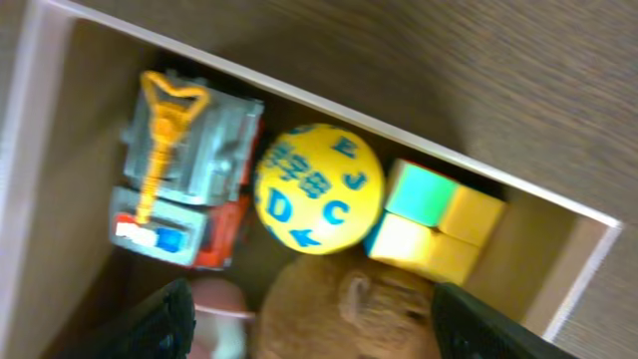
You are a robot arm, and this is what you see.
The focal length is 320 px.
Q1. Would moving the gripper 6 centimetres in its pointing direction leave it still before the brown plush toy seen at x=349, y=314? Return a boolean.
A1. false

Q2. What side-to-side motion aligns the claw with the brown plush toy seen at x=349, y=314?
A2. right: 1.5 centimetres

